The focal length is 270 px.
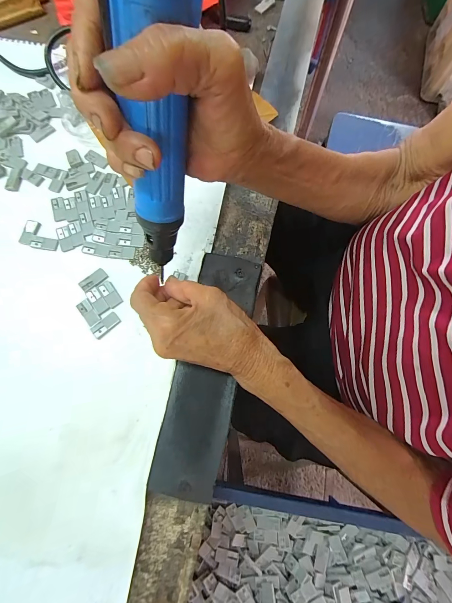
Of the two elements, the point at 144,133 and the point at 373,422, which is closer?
the point at 144,133

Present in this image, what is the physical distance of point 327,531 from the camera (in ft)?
1.094

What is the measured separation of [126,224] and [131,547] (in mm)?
289

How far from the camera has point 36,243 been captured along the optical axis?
0.295m

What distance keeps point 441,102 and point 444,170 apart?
1410mm

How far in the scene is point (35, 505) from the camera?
23.4 centimetres

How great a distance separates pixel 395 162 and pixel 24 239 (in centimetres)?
37.8

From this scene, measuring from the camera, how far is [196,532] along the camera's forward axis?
22.1 centimetres

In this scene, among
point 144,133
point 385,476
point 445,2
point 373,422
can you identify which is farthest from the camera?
point 445,2

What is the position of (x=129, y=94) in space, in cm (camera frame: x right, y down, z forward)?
(-4.0, -8.5, 11.2)

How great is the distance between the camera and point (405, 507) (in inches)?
7.82

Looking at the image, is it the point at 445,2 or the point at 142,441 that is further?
the point at 445,2

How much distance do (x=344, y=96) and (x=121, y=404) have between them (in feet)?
4.795

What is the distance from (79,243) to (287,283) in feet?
1.028

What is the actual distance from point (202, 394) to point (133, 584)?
152 millimetres

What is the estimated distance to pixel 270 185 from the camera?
0.683 feet

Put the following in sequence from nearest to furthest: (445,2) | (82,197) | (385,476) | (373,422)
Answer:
1. (385,476)
2. (373,422)
3. (82,197)
4. (445,2)

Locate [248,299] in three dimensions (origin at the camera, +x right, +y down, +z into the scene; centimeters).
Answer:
(2.1, -0.2, 26.0)

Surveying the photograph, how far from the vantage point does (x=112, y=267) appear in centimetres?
28.5

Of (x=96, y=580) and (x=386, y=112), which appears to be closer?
(x=96, y=580)

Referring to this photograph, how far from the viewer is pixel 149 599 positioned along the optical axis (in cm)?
20.9

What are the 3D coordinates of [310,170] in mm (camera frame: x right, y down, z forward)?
(65, -102, 211)

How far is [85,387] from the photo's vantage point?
25.7 cm
